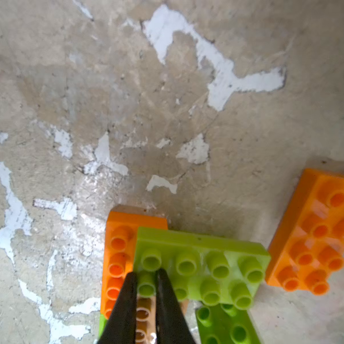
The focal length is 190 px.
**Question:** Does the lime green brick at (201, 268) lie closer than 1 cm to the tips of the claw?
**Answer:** no

